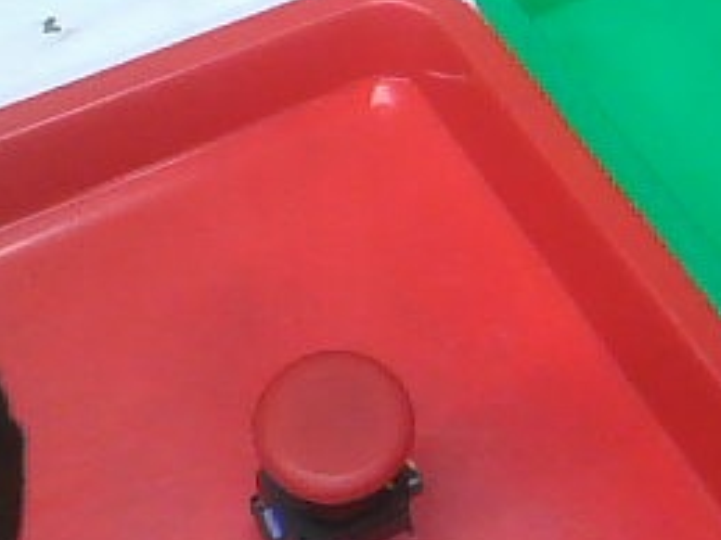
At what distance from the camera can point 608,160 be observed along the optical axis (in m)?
0.434

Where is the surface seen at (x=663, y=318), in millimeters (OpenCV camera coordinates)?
(89, 14, 400)

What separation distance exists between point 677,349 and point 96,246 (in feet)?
0.607

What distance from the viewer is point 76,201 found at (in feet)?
1.485

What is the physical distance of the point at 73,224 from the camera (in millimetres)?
449

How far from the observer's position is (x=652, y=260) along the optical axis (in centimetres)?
41.0

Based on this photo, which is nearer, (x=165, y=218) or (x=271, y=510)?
(x=271, y=510)

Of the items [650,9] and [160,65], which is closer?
[160,65]

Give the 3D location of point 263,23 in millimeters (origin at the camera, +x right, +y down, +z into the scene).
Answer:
(-33, -83, 458)

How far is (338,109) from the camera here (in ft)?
1.556

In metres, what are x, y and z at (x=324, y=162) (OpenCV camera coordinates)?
(-0.012, -0.036, 0.463)

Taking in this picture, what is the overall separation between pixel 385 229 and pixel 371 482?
140 mm

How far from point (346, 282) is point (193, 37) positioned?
0.320 ft

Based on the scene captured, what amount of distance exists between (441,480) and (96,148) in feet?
0.506

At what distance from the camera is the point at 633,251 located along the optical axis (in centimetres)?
41.1

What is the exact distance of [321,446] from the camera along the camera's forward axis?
0.325m

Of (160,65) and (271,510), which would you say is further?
(160,65)

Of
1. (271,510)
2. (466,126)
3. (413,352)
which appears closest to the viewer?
(271,510)

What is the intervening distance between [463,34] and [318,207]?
0.077m

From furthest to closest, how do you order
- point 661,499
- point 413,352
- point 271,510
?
1. point 413,352
2. point 661,499
3. point 271,510

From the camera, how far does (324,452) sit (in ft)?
1.063

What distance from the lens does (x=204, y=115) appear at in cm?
45.8

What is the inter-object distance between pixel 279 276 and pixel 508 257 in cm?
7.3
